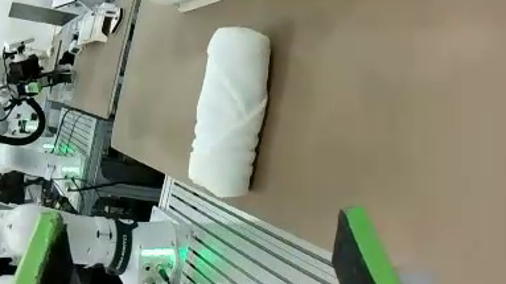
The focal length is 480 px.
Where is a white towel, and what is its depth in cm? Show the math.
Position in the image: (231, 101)
Edges: (216, 195), (245, 28)
Span in the image = √((245 - 216)² + (195 - 28)²) = 169 px
Real span ≈ 21.3 cm
Distance = focal length × real span / span in the image = 480 × 21.3 / 169 = 60.5 cm
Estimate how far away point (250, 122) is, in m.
0.59
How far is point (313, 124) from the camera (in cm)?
53.5
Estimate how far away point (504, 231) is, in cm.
30.1
